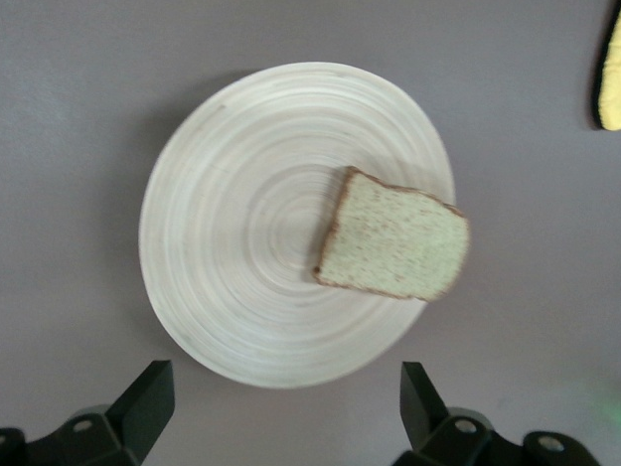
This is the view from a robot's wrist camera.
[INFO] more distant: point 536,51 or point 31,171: Point 536,51
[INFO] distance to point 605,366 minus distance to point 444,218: 0.301 m
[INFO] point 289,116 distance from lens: 0.329 m
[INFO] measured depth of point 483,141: 0.445 m
